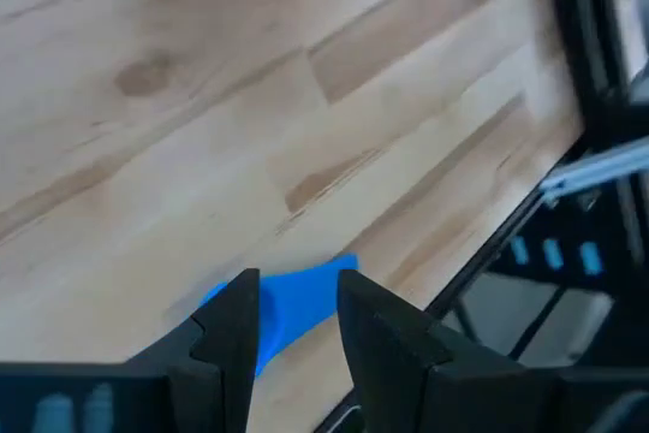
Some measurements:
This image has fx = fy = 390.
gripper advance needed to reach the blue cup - 10.4 cm
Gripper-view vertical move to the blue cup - down
